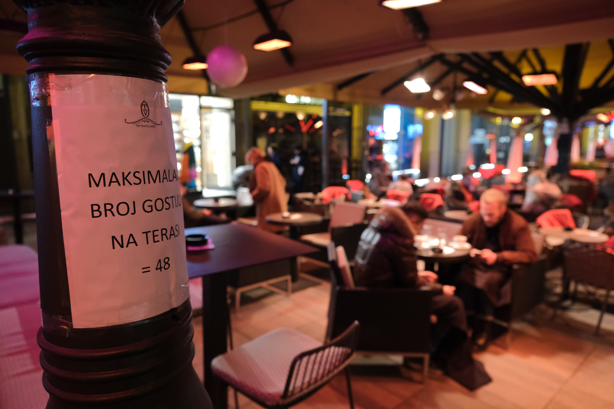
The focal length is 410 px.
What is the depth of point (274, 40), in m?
4.00
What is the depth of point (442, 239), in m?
3.21
